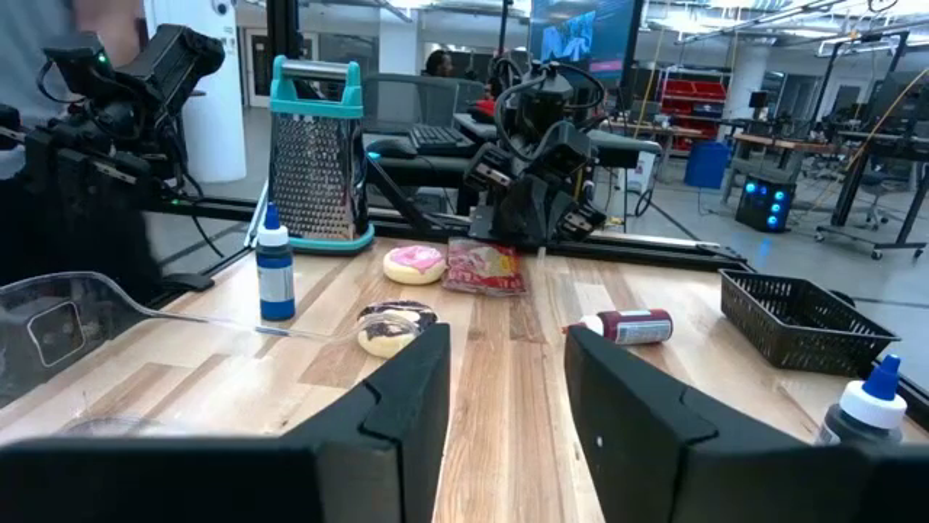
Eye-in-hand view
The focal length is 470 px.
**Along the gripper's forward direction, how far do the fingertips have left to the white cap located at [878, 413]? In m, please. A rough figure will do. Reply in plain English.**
Roughly 0.12 m ahead of the tips.

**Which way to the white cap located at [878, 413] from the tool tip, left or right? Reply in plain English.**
Pretty sure it's right.

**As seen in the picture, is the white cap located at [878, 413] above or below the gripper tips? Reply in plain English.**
The white cap located at [878, 413] appears below the gripper tips in the picture.

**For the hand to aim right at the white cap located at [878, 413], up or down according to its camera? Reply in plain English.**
Direction: down.

